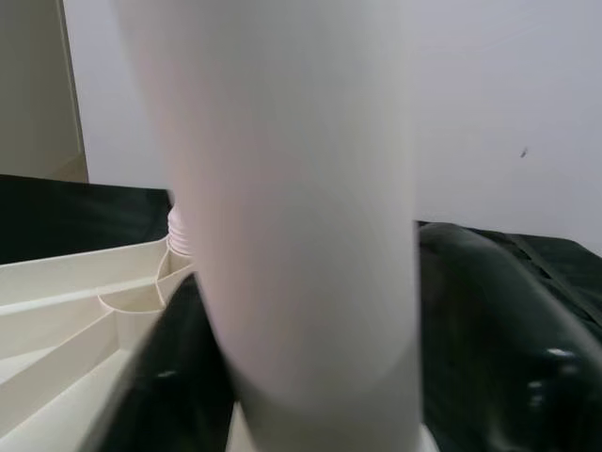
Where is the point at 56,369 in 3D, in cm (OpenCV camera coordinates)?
(-15.7, 9.6, 24.4)

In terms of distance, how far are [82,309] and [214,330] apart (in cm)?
27.4

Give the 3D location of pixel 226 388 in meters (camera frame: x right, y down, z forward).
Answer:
(-0.012, 0.027, 0.061)

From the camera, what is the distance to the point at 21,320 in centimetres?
26.5

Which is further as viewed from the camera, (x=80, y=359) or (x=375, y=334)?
(x=80, y=359)

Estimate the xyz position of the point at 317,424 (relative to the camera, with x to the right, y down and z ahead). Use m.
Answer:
(0.003, 0.033, 0.062)

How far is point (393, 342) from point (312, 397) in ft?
0.05

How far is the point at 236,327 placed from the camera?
0.193 feet

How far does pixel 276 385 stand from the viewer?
60 mm

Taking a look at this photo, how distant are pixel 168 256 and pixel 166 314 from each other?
31.1 cm

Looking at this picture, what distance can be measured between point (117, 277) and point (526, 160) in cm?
56.6

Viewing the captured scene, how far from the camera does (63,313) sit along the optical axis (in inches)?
10.95

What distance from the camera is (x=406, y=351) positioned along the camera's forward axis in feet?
0.20

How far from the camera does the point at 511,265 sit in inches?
2.52

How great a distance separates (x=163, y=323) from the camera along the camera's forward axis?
0.06 meters

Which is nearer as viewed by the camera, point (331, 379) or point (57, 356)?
point (331, 379)

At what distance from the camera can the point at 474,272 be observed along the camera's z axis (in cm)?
6.1

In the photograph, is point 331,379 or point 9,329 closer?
point 331,379

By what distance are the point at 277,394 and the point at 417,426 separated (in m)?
0.03

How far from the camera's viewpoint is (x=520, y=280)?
6.1 centimetres

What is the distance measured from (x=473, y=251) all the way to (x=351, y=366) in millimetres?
29
